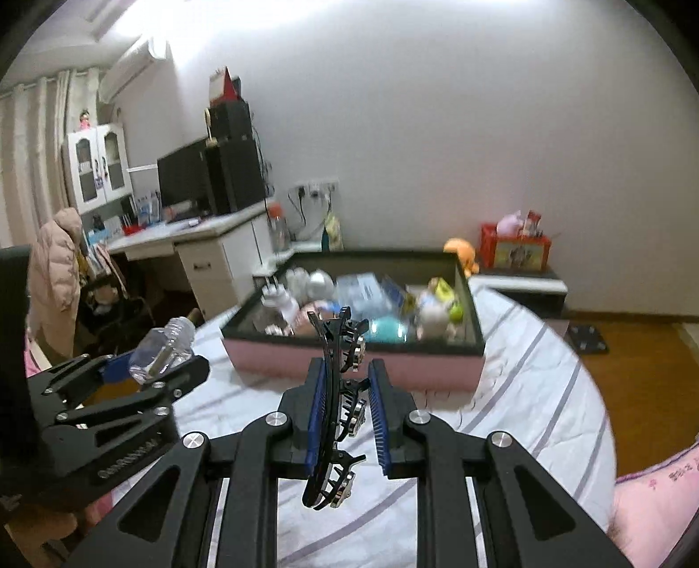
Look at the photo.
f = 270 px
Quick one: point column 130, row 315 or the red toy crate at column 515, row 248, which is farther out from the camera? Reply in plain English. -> Point column 130, row 315, I'd say.
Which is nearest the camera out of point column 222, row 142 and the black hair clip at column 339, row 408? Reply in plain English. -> The black hair clip at column 339, row 408 sits closer.
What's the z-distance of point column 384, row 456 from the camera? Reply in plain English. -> Roughly 67 mm.
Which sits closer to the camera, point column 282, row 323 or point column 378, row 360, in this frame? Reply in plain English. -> Point column 378, row 360.
